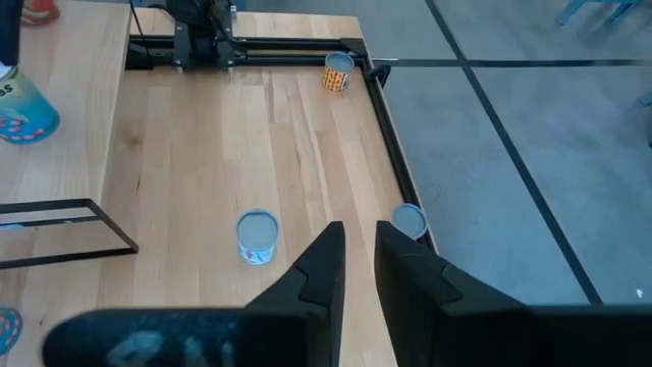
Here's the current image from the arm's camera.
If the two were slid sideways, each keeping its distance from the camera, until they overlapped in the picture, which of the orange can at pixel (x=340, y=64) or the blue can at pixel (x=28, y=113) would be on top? the blue can
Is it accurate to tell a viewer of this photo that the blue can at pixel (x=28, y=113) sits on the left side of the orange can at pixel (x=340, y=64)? yes
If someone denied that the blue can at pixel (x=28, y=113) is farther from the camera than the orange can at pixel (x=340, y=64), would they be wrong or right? right
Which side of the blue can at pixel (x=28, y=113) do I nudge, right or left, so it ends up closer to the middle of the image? left
